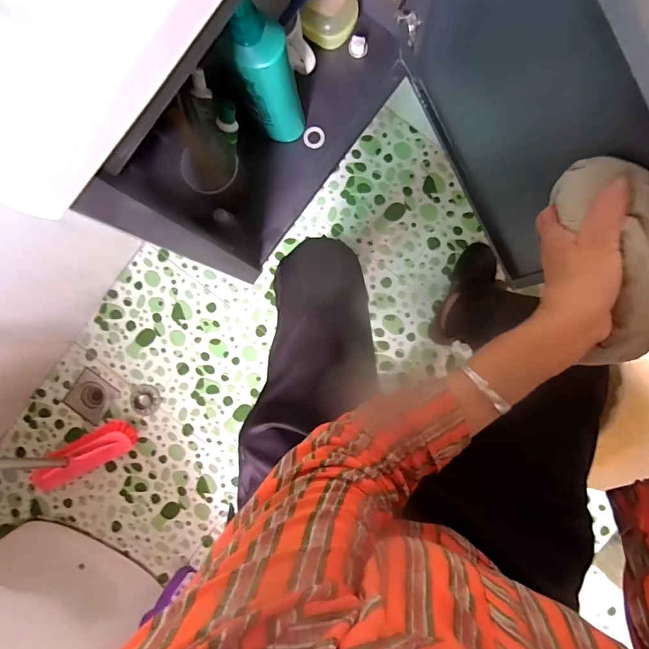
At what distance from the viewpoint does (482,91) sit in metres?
0.541

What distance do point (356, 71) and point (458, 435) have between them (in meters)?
0.620

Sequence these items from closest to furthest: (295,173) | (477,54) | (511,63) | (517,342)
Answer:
(517,342), (511,63), (477,54), (295,173)

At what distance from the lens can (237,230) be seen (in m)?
0.647

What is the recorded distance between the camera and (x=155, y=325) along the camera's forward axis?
3.367 feet

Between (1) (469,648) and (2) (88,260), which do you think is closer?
(1) (469,648)

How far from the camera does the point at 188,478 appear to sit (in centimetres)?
98.9

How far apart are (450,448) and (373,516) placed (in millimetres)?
87

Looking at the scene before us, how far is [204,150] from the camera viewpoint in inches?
23.91

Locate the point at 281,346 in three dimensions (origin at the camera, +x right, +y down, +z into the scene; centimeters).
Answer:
(-4.8, 2.7, 47.7)

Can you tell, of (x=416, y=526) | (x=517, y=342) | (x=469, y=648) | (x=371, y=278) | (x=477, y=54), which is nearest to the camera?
(x=469, y=648)

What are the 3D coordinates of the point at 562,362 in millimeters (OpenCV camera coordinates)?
(185, 30, 302)

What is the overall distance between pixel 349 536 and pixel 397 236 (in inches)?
31.86

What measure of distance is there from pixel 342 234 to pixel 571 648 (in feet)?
2.826

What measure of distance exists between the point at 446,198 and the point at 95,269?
2.894ft

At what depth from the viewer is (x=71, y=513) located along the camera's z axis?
3.319ft

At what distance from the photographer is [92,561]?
96.7cm

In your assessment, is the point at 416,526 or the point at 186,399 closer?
the point at 416,526

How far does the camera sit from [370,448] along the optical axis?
0.319 meters

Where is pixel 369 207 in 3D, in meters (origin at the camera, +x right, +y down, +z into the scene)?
(0.111, -0.275, 0.973)

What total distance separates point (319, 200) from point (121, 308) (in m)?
0.552

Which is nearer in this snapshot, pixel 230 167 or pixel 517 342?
pixel 517 342

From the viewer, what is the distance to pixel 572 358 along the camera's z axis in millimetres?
301
